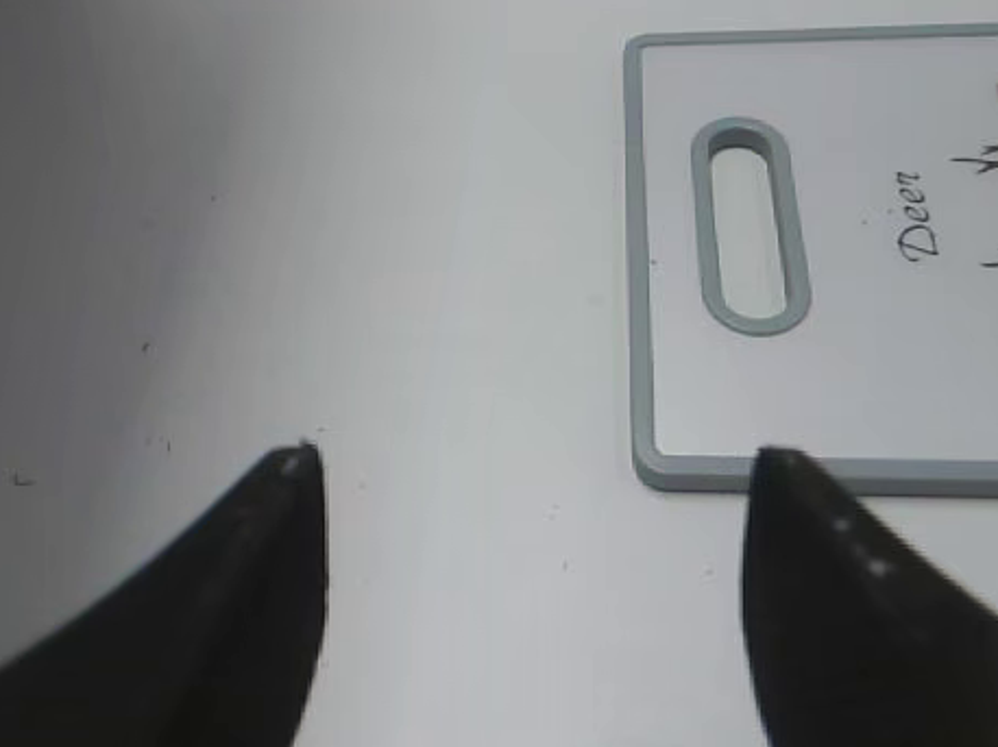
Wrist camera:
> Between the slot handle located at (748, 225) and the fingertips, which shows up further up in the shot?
the slot handle located at (748, 225)
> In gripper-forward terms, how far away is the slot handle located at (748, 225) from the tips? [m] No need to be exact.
0.29
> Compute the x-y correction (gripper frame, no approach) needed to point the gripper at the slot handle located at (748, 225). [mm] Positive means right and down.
+87, +67
